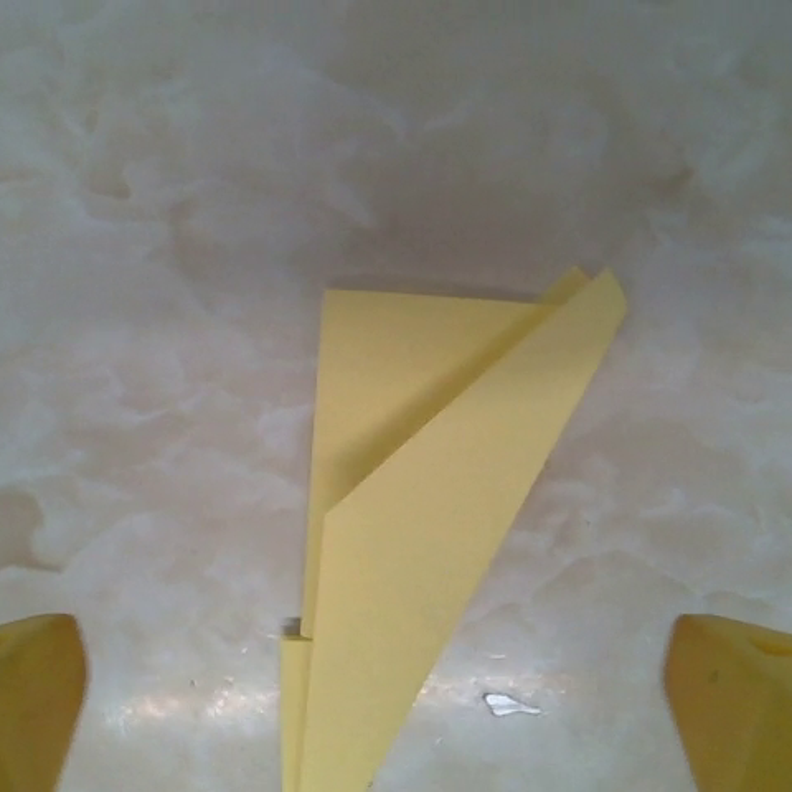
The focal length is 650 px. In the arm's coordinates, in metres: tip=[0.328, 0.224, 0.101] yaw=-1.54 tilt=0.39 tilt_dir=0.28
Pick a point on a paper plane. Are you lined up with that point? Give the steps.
Paper plane: pixel (423, 528)
Going straight down, the gripper lands at: (405, 508)
Offset right in the image ≈ 0.006 m
Offset up in the image ≈ -0.006 m
Image right, in the arm's axes = (cos(yaw), sin(yaw)) = (cos(-1.54), sin(-1.54)) = (0.031, -1.000)
Image up, in the arm's axes = (-sin(yaw), cos(yaw)) = (1.000, 0.031)
Move = offset right × image right + offset up × image up = 0.006 × (0.031, -1.000) + (-0.006) × (1.000, 0.031) = (-0.006, -0.006) m
Target = tip + move = (0.328, 0.224) + (-0.006, -0.006) = (0.322, 0.218) m
Distance to move = √((-0.006)² + (-0.006)²) = 0.008 m
Lined up (within 0.02 m)? 0.008 < 0.02, so yes
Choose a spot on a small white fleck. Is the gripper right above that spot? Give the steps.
Small white fleck: pixel (510, 707)
Going straight down, the gripper lands at: (405, 508)
Offset right in the image ≈ 0.031 m
Offset up in the image ≈ -0.060 m
Image right, in the arm's axes = (cos(yaw), sin(yaw)) = (cos(-1.54), sin(-1.54)) = (0.031, -1.000)
Image up, in the arm's axes = (-sin(yaw), cos(yaw)) = (1.000, 0.031)
Move = offset right × image right + offset up × image up = 0.031 × (0.031, -1.000) + (-0.060) × (1.000, 0.031) = (-0.059, -0.033) m
Target = tip + move = (0.328, 0.224) + (-0.059, -0.033) = (0.269, 0.191) m
Distance to move = √((-0.059)² + (-0.033)²) = 0.068 m
Lined up (within 0.02 m)? 0.068 ≥ 0.02, so no
